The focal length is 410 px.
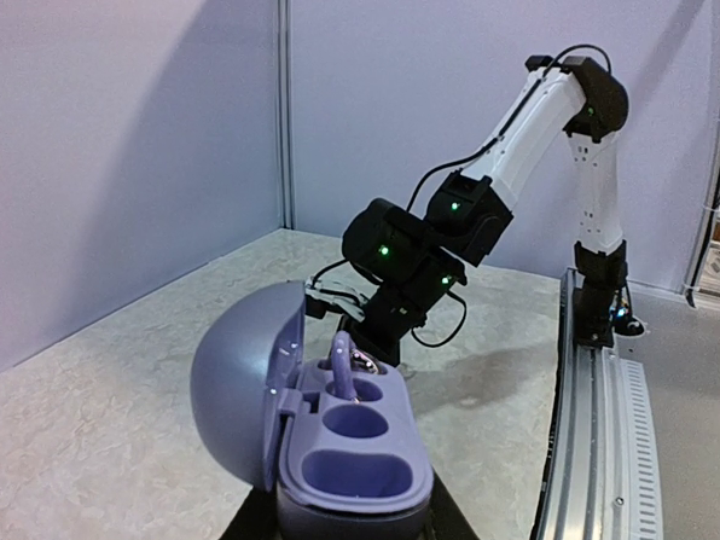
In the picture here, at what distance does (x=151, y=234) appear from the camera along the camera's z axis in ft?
2.364

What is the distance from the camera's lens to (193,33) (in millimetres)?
688

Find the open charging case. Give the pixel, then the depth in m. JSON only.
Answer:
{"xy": [350, 462], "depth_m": 0.067}

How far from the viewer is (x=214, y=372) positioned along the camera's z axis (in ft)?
0.236

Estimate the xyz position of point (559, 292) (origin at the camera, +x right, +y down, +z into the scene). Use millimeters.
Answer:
(389, 46, 738)

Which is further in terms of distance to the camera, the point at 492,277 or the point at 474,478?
the point at 492,277

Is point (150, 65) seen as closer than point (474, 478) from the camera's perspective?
No

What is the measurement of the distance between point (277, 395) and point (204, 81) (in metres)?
0.852

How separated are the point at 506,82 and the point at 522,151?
0.453m

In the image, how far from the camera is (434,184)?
0.914 m

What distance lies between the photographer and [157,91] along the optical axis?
2.147 feet

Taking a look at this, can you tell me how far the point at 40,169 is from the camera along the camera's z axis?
48.6 centimetres

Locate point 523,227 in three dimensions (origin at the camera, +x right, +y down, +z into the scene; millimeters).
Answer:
(360, -92, 854)

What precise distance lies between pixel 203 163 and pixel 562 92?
69.6 cm

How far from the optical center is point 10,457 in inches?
12.67

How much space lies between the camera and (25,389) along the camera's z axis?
16.95 inches

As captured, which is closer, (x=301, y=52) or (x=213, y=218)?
(x=213, y=218)

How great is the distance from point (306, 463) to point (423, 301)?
36.8 cm
